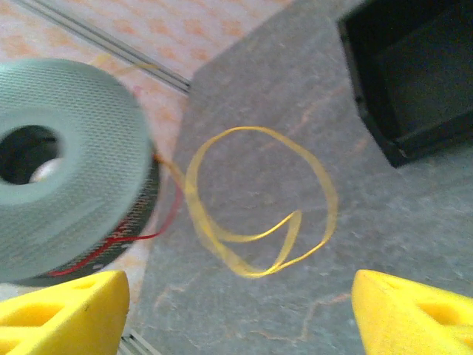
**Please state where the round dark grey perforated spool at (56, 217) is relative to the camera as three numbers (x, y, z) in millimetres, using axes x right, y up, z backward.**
(-135, -32, -212)

